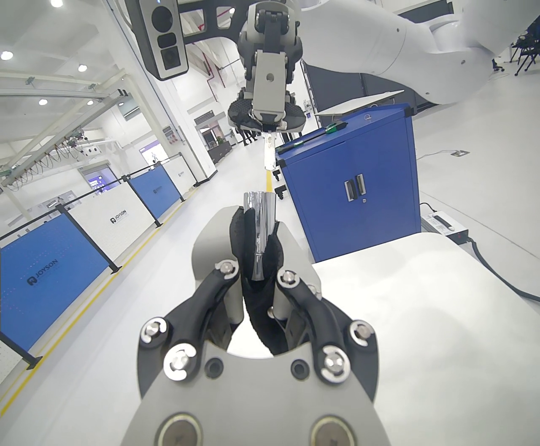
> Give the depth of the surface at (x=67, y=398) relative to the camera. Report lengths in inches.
Close to 50.2 in.
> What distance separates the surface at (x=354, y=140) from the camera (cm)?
Maybe 91.5 cm.
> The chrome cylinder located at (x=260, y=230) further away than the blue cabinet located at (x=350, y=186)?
no
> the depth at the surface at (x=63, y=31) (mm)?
Its depth is about 3118 mm.
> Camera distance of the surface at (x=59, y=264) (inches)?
91.7 in from the camera.
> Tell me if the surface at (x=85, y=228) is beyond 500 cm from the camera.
no
